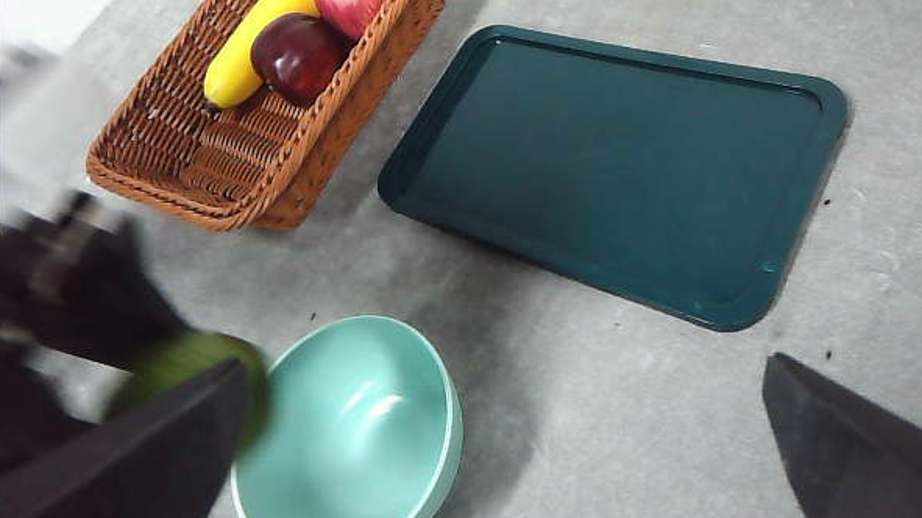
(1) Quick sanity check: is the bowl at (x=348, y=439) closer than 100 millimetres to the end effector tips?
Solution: Nope.
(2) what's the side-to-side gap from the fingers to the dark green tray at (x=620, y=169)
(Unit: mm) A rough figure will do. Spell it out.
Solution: Right sixty-nine millimetres.
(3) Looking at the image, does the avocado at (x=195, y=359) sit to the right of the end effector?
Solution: Nope.
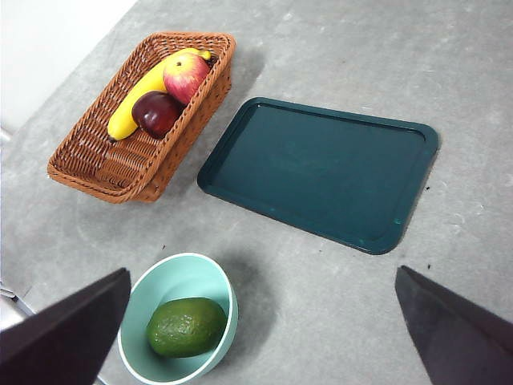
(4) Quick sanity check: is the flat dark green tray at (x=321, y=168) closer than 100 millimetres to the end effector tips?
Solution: Nope.
